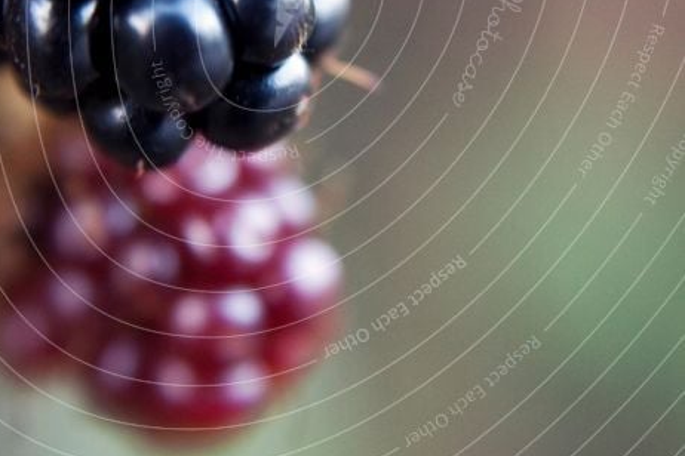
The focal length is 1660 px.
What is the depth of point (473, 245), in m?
0.089
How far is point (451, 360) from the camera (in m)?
0.088
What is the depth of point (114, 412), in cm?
8.1
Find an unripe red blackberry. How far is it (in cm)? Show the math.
Position in the image: (171, 289)
Edges: (2, 298), (340, 280)
Size in the image = √((340 - 2)² + (298 - 280)²) = 338 px
Physical size ≈ 1.6 cm
Depth = focal length · physical size / size in the image = 1660 · 1.6 / 338 = 7.9 cm
